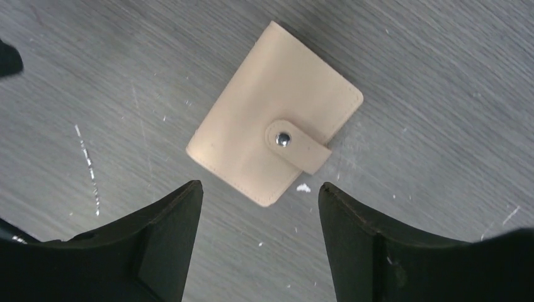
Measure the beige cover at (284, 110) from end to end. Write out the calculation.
True size ≈ 10.3 cm
Opposite edges: (233, 186), (320, 58)
Apparent size = √((320 − 233)² + (186 − 58)²) = 155 px
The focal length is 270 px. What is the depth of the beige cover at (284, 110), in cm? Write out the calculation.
Distance from the camera = focal length × true size ÷ apparent size = 270 × 10.3 ÷ 155 = 17.9 cm
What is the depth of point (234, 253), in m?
0.23
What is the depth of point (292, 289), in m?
0.24
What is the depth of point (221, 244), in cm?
23.3
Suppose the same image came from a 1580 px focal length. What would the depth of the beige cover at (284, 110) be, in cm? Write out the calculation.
Distance from the camera = focal length × true size ÷ apparent size = 1580 × 10.3 ÷ 155 = 105.0 cm
